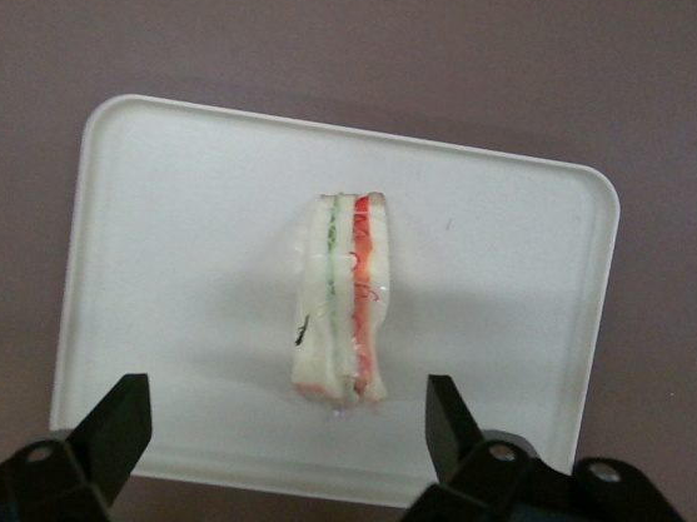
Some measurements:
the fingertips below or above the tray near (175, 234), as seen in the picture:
below
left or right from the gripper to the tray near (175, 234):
left
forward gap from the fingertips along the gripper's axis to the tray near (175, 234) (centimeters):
18.6
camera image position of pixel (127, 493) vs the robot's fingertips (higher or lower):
lower
